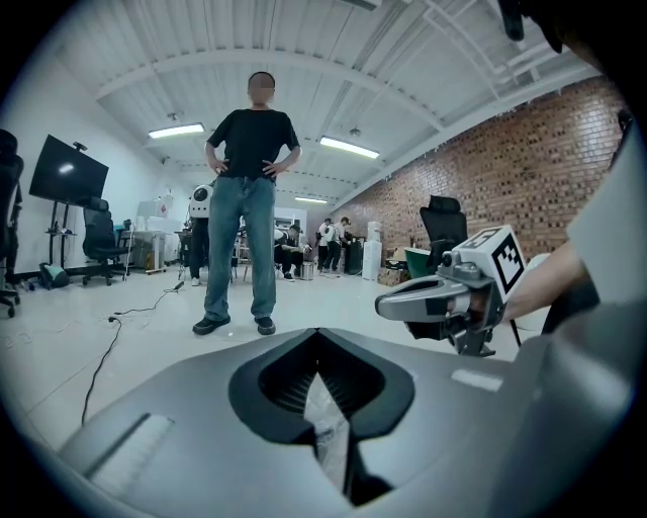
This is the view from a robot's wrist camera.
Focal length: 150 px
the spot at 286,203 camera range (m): 4.98
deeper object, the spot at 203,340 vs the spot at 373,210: spot at 373,210
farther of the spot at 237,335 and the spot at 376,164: spot at 376,164
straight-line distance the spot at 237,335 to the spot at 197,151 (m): 4.46
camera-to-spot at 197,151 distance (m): 2.73
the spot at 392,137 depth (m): 2.46
